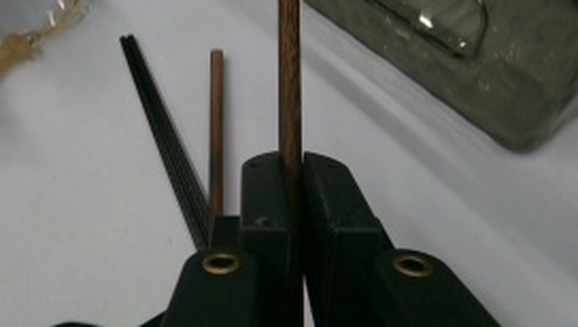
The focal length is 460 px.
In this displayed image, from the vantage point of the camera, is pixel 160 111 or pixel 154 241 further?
pixel 160 111

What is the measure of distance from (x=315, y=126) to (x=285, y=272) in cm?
14.9

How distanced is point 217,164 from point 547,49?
13.3cm

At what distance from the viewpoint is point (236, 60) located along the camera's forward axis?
246mm

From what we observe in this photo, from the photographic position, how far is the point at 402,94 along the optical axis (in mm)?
221

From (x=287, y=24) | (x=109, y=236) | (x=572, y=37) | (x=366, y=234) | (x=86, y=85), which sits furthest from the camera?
(x=86, y=85)

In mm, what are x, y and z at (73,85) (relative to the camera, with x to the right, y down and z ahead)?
(-123, -44, 252)

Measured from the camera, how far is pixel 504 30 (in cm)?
16.3

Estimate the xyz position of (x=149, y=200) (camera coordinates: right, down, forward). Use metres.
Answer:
(-0.064, 0.017, 0.207)

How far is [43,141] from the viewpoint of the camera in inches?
9.19

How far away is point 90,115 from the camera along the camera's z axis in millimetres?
239

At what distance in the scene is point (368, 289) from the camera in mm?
70

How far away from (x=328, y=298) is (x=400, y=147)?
0.463 ft

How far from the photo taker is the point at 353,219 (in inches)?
2.92

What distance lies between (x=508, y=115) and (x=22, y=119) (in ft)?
0.787

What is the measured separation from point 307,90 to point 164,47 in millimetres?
90

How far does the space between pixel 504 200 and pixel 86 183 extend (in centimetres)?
18.4

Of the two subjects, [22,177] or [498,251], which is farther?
[22,177]

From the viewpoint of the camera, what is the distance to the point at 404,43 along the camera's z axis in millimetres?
211

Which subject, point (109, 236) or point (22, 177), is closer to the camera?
point (109, 236)

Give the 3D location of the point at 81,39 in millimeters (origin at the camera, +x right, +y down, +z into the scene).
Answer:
(-128, -77, 272)

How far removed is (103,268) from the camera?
0.192 metres

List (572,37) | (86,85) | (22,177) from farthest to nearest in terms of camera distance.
1. (86,85)
2. (22,177)
3. (572,37)
